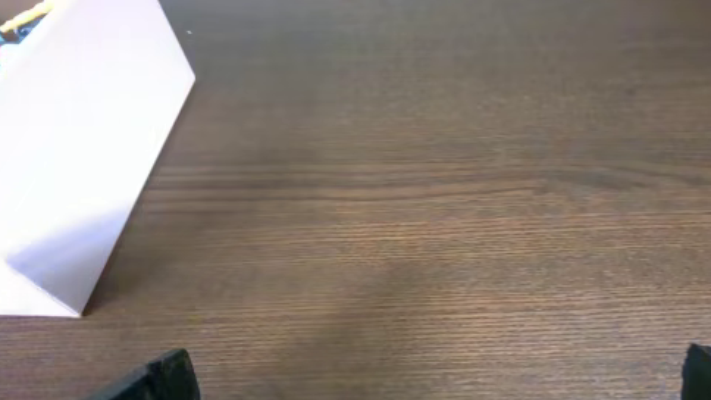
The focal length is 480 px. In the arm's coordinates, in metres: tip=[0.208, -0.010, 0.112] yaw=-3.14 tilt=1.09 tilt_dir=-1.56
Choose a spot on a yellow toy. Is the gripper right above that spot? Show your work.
Yellow toy: pixel (16, 25)
Where the gripper would land: below the picture
Offset right in the picture ≈ -0.227 m
Offset up in the picture ≈ 0.201 m
Picture right, in the arm's axes = (cos(yaw), sin(yaw)) = (cos(-3.14), sin(-3.14)) = (-1.000, -0.002)
Picture up, in the arm's axes = (-sin(yaw), cos(yaw)) = (0.002, -1.000)
Move = offset right * picture right + offset up * picture up = -0.227 * (-1.000, -0.002) + 0.201 * (0.002, -1.000) = (0.227, -0.201) m
Goal = tip + move = (0.208, -0.010) + (0.227, -0.201) = (0.435, -0.211) m
Distance to move = sqrt(0.227^2 + (-0.201)^2) = 0.303 m
Lined up (within 0.02 m)? 0.303 >= 0.02, so no
